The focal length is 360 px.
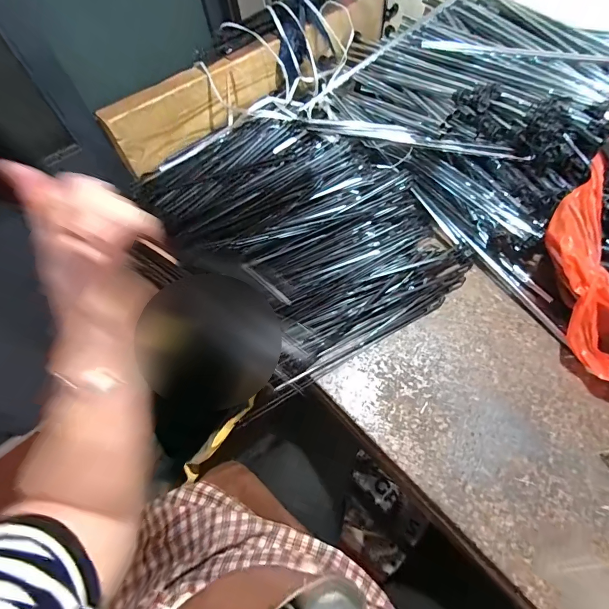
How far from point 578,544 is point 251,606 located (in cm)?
31.3

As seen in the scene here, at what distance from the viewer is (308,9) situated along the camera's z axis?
1.964 feet

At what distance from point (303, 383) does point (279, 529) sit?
0.635 feet

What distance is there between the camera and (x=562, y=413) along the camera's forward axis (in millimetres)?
387

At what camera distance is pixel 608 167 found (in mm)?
400

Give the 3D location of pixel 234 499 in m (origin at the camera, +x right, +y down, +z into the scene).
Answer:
(-0.092, 0.260, 0.487)

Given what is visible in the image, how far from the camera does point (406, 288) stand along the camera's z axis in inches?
18.15

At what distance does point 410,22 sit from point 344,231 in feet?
1.308

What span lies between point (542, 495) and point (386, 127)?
48.9 centimetres

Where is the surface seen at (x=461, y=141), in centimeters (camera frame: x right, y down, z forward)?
(22.9, -23.7, 50.7)

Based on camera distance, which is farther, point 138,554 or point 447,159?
point 447,159

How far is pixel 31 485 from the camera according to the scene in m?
0.299

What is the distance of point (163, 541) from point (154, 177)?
50.6 centimetres

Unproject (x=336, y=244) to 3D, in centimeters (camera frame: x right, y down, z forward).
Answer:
(4.4, -8.1, 47.3)

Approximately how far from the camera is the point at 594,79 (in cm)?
49.4

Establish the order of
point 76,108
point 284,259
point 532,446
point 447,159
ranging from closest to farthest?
1. point 532,446
2. point 284,259
3. point 447,159
4. point 76,108

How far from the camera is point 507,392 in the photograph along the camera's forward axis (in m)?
0.404

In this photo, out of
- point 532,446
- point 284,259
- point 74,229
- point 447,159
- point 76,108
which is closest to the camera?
point 74,229

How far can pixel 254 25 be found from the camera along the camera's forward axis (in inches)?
22.97

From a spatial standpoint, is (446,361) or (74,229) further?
(446,361)

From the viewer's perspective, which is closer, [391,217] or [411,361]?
[411,361]

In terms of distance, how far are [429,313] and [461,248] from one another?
0.112 metres

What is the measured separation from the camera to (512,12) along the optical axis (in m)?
0.553
